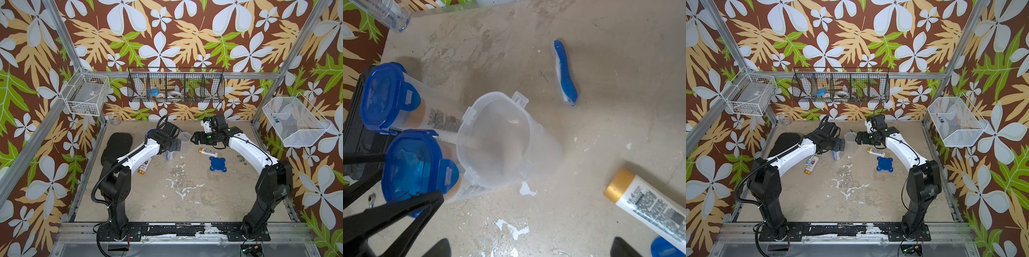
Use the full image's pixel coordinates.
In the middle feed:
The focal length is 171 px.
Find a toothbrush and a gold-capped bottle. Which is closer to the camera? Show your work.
Toothbrush: at (564, 70), depth ≈ 26.8 cm
Gold-capped bottle: at (666, 215), depth ≈ 18.9 cm
Depths: 18.9 < 26.8
Closer: gold-capped bottle
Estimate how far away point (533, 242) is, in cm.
26.9
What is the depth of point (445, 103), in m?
0.282
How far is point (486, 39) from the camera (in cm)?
35.8
